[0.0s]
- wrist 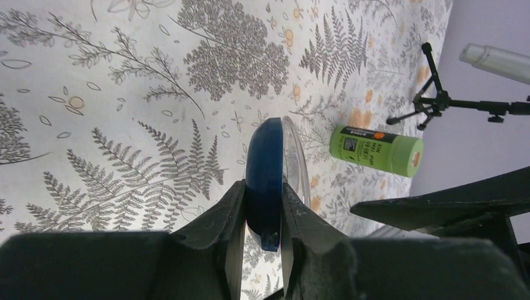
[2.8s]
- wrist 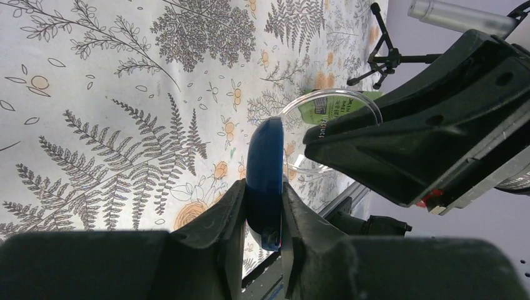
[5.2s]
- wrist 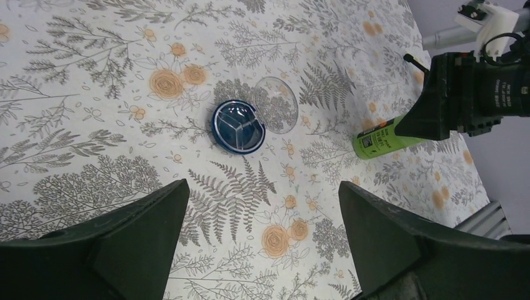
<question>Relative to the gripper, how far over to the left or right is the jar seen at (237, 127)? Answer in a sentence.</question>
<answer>To be in line with the jar seen at (237, 127), the fingertips should slide 3.5 cm left.</answer>
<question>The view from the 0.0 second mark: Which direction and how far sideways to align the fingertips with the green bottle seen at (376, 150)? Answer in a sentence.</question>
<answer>The arm's lateral step to align the jaws with the green bottle seen at (376, 150) is 14.1 cm right.</answer>
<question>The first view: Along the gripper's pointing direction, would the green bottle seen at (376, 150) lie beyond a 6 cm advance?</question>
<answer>yes</answer>
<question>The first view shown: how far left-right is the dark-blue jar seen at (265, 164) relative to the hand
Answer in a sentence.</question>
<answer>Centering the tool tip on the dark-blue jar seen at (265, 164) calls for a sideways translation of 0.2 cm right.</answer>
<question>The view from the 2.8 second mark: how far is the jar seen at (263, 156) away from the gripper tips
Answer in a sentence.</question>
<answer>The distance separating the jar seen at (263, 156) from the fingertips is 2.3 cm.</answer>
